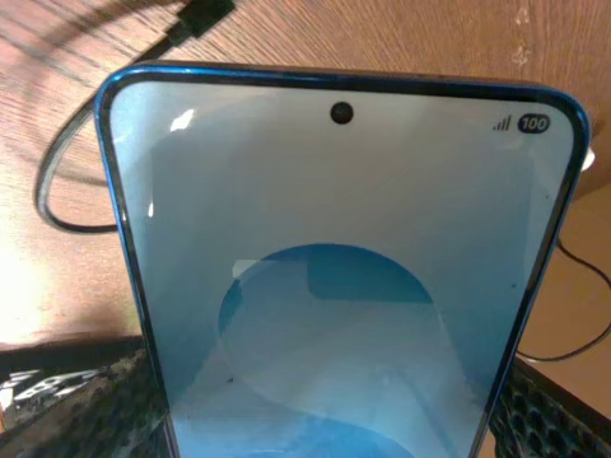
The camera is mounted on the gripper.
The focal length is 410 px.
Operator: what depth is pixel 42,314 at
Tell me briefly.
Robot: Looking through the camera, pixel 42,314 is about 34.3 cm away.
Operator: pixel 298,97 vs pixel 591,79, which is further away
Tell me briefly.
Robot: Checking pixel 298,97 against pixel 591,79, the farther from the camera turns out to be pixel 591,79.
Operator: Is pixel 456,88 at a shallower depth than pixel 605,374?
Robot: yes
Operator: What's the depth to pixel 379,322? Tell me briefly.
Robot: Pixel 379,322 appears at a camera distance of 8.3 cm.
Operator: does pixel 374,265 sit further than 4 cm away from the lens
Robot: yes
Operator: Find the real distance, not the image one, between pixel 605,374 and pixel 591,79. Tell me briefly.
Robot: The segment joining pixel 605,374 and pixel 591,79 has a length of 58.1 cm.
